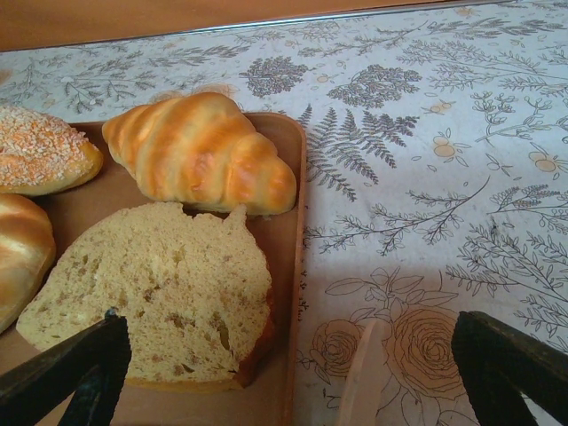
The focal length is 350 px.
(1) If I slice the image with a vertical cut through the gripper, which piece, left or right, would not contain the sesame roll located at <40, 153>?
Solution: right
(2) To get the pale slice located at <160, 284> more centred, should the arm rotate the camera a bit right?
Solution: no
(3) With y measured upward from the image's bottom edge, which of the croissant located at <200, 151> or the pale slice located at <160, 284> comes first when sorting by y ascending?
Solution: the pale slice
(4) With pixel x increasing to the right, is the pale slice located at <160, 284>'s x-coordinate minus the image centre's x positive or negative?
Solution: negative
(5) Would it be wrong to deny that the thin pale pinkish strip located at <359, 377> is to the left of the sesame roll located at <40, 153>, from the camera's perspective?
Solution: no
(6) With x increasing toward the image's left edge, which of the thin pale pinkish strip located at <359, 377> or the croissant located at <200, 151> has the smaller x?
Solution: the thin pale pinkish strip
